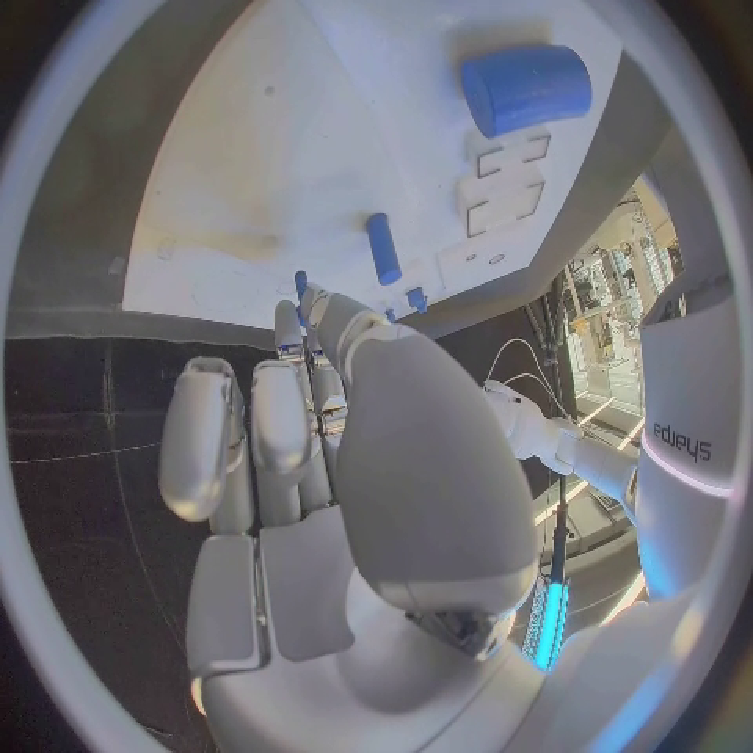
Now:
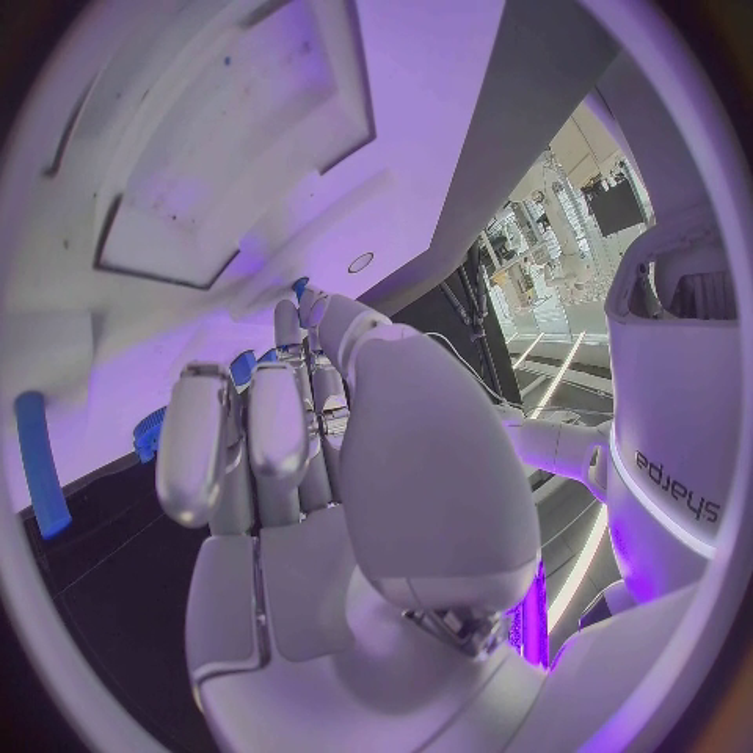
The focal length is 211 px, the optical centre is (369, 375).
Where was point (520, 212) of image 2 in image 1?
[607, 261]
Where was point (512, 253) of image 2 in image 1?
[595, 302]
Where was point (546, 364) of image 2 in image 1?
[611, 433]
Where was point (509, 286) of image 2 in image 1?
[587, 336]
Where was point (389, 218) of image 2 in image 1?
[515, 240]
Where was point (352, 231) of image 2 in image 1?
[500, 240]
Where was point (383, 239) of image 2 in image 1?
[508, 250]
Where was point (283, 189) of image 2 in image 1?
[503, 218]
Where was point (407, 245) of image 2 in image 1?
[516, 259]
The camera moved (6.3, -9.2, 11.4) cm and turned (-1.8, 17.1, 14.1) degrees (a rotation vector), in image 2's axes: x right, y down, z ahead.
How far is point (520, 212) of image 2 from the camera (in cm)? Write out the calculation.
Match in image 1: (607, 261)
Lens distortion: too large to triangulate
Depth ~ 233.0 cm
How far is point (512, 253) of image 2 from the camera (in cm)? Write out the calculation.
Match in image 1: (595, 302)
Lens distortion: too large to triangulate
Depth ~ 248.8 cm
